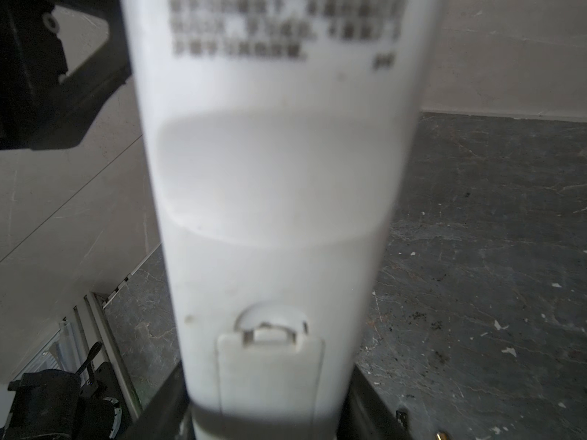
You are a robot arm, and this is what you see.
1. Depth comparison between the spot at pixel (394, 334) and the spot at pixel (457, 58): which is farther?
The spot at pixel (457, 58) is the more distant one.
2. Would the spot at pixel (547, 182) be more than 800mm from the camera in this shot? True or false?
false
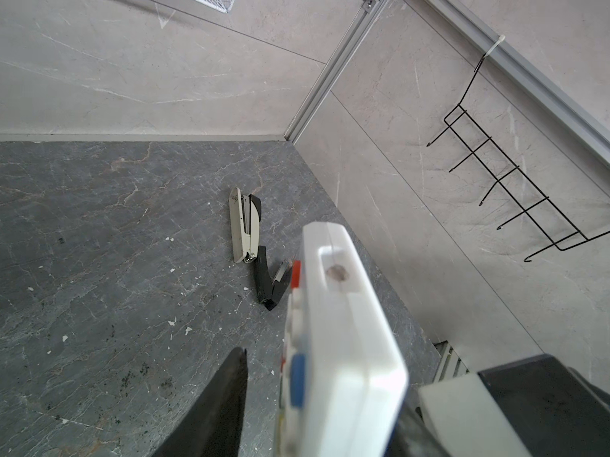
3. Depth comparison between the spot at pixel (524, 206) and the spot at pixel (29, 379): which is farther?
The spot at pixel (524, 206) is the more distant one.
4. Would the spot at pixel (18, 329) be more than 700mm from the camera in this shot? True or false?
false
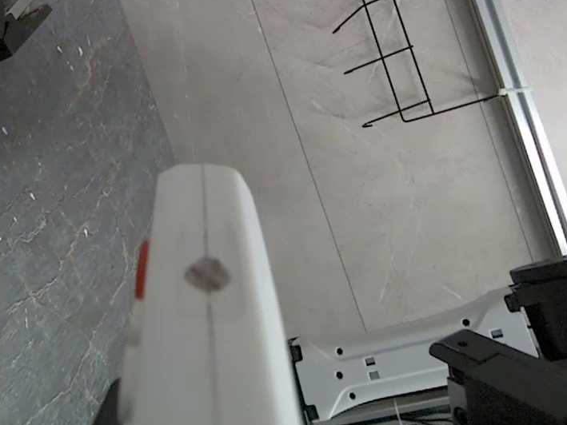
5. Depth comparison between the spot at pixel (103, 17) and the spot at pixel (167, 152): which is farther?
The spot at pixel (167, 152) is the more distant one.
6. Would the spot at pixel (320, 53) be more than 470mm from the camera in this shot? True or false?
true
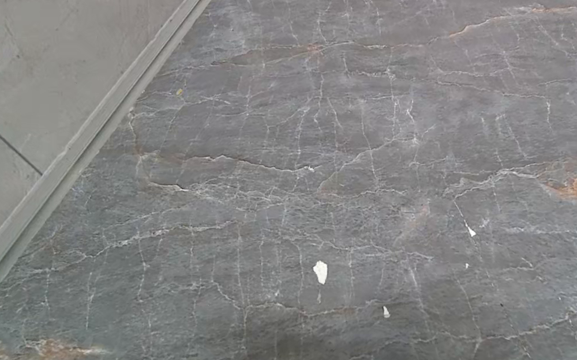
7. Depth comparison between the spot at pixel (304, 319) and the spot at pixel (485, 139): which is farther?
The spot at pixel (485, 139) is the more distant one.
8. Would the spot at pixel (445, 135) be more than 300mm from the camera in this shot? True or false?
false
